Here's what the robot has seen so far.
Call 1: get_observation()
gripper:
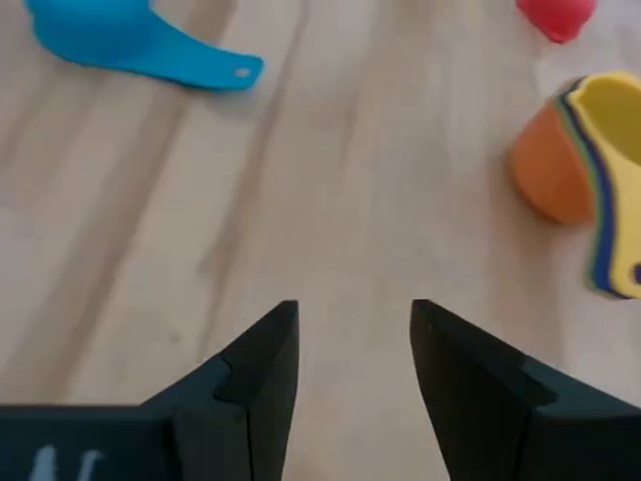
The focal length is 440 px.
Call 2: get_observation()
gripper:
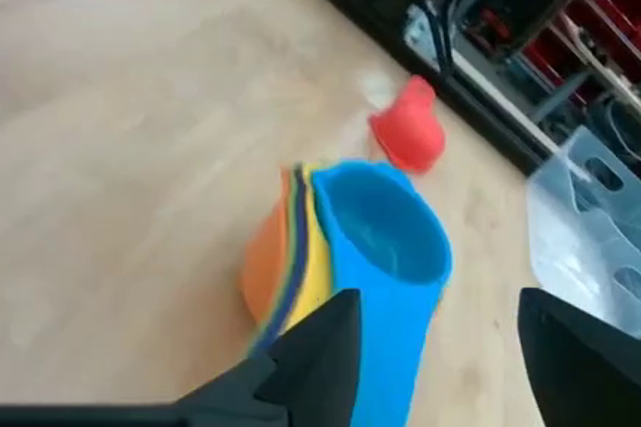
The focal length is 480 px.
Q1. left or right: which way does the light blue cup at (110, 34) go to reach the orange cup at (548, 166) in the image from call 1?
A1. Right

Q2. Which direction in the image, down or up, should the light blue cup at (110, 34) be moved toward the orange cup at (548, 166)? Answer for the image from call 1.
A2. Down

